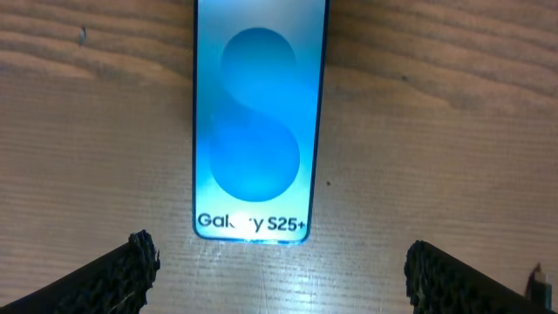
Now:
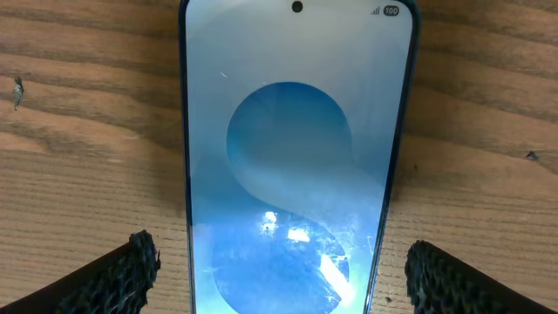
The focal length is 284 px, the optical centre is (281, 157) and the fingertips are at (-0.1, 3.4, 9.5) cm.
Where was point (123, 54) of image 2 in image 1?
[155, 13]
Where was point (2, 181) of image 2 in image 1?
[62, 100]
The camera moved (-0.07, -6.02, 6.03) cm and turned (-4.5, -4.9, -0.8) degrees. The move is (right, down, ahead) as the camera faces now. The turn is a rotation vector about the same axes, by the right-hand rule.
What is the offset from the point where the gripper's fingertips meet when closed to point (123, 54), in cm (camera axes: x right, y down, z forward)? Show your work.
Same point in image 1: (155, 13)
Lens distortion: small
Corrected for the turn = (155, 13) rotated by (4.5, 4.9, 0.8) degrees = (180, -12)
Shift in y = -12 - 54 = -66 px
Pixels from centre = -12 - 157 = -169 px
Depth = (focal length * move down - pixels from centre * move ahead) / shift = (284 * (-6.02) - (-169) * 6.03) / (-66) = (-1709.68 - (-1019.07)) / (-66) = -690.61 / (-66) = 10.5 cm
Right of the camera = (x - centre x) * depth / focal length = (123 - 281) * 10.5 / 284 = -5.8 cm
Down from the camera = (y - centre y) * depth / focal length = (54 - 157) * 10.5 / 284 = -3.8 cm
From the fingertips = (right, down, depth) - fingertips = (-5.8, -3.8, 10.5) - (-0.1, 3.4, 9.5) = (-5.7, -7.2, 1.0) cm
Between the fingers? no
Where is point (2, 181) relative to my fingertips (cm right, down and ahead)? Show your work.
Same point in image 1: (62, 100)
Lens distortion: small
Corrected for the turn = (62, 100) rotated by (4.5, 4.9, 0.8) degrees = (96, 78)
Shift in y = 78 - 181 = -103 px
Pixels from centre = 78 - 157 = -79 px
Depth = (focal length * move down - pixels from centre * move ahead) / shift = (284 * (-6.02) - (-79) * 6.03) / (-103) = (-1709.68 - (-476.37)) / (-103) = -1233.31 / (-103) = 12.0 cm
Right of the camera = (x - centre x) * depth / focal length = (2 - 281) * 12.0 / 284 = -11.8 cm
Down from the camera = (y - centre y) * depth / focal length = (181 - 157) * 12.0 / 284 = 1.0 cm
From the fingertips = (right, down, depth) - fingertips = (-11.8, 1.0, 12.0) - (-0.1, 3.4, 9.5) = (-11.7, -2.4, 2.5) cm
Between the fingers? no
